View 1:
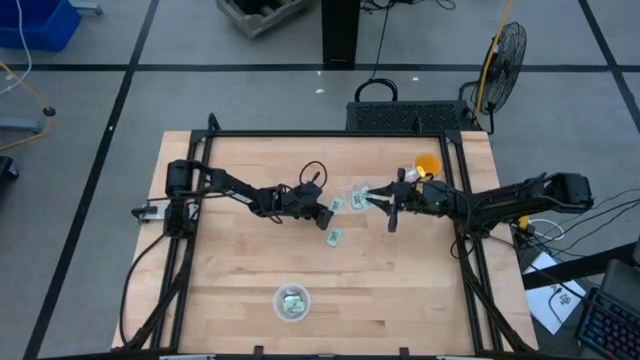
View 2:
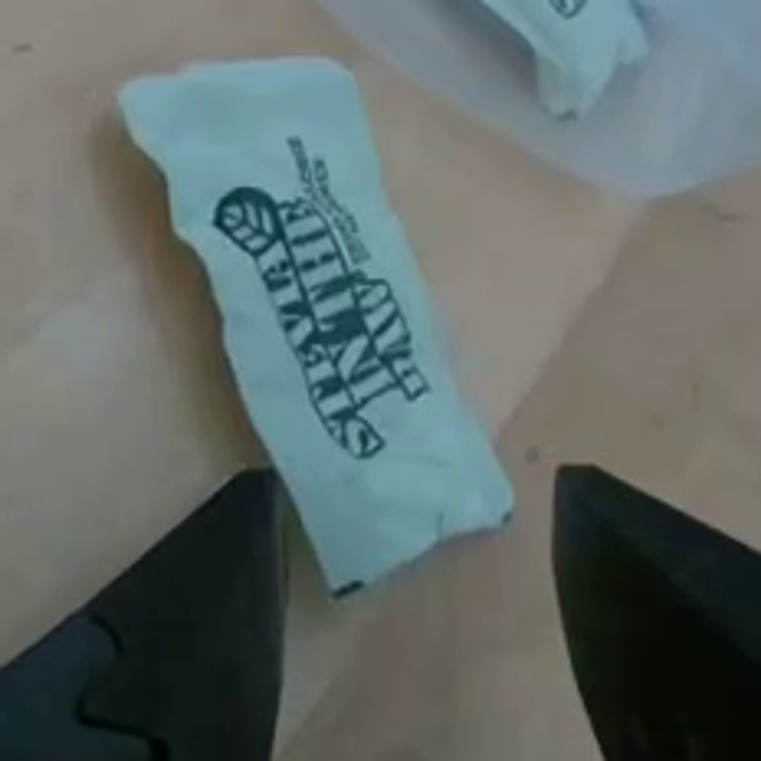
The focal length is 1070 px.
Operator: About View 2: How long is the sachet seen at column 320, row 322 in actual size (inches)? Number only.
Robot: 2.3
